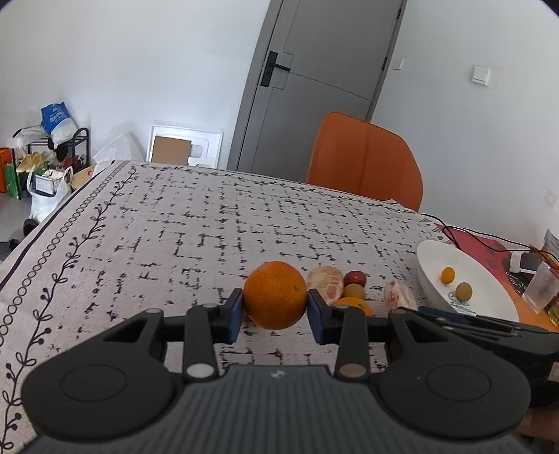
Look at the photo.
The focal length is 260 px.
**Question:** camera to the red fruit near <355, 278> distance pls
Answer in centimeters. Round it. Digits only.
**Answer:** 26

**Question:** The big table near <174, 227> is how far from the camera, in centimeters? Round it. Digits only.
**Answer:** 28

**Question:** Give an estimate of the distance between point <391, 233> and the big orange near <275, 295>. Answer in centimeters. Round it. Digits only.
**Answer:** 36

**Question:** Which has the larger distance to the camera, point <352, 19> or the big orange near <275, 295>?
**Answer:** point <352, 19>

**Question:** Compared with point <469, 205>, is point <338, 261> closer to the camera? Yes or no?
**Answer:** Yes.

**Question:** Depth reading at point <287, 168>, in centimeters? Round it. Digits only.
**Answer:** 174

